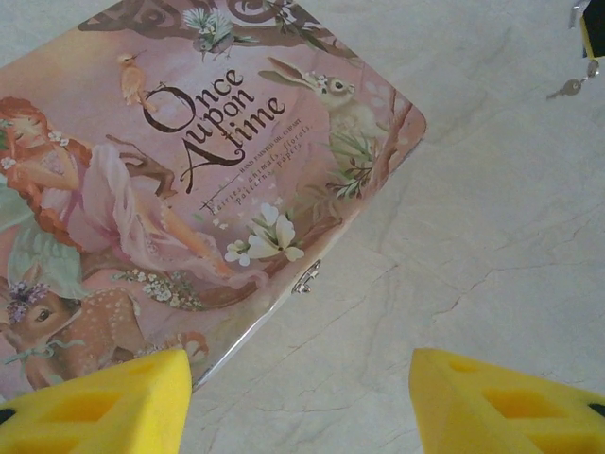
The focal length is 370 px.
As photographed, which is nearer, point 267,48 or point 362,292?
point 267,48

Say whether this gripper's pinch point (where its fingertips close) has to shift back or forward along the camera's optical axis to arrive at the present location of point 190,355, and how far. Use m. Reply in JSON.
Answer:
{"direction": "forward", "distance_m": 0.069}

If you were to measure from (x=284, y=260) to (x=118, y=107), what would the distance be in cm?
11.5

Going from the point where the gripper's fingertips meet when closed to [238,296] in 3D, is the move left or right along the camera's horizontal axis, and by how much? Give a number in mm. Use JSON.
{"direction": "left", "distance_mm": 28}

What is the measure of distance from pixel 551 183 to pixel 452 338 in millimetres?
180

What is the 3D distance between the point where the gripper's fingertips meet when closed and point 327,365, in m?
0.170

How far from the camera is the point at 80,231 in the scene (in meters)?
0.166

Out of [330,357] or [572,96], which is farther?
[572,96]

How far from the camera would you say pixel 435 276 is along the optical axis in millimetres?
286

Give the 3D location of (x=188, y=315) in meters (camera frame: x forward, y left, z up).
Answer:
(0.166, 0.049, -0.039)

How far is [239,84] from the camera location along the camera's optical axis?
0.672 feet

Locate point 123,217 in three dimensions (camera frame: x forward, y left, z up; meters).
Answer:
(0.171, 0.081, 0.005)

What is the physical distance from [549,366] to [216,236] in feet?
0.897

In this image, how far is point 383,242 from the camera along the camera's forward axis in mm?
286

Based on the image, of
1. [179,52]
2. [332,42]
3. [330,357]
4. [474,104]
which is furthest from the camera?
[474,104]

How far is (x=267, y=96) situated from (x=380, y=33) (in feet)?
0.671

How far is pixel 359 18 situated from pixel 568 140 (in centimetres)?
23.2

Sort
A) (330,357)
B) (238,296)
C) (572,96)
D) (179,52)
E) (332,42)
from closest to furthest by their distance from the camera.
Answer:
(238,296) < (179,52) < (332,42) < (330,357) < (572,96)

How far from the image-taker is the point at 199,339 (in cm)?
16.4

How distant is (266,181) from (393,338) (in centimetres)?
15.3

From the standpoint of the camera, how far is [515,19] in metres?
0.391

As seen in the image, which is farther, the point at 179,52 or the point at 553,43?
the point at 553,43

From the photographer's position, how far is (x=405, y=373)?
260mm

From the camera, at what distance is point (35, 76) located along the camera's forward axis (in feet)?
0.602

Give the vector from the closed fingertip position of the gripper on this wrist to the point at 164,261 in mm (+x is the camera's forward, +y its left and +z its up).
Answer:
(78, 62, 20)

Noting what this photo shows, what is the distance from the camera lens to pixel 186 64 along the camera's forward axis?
0.664 feet

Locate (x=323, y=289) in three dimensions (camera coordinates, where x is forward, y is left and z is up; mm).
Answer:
(266, -19, -44)
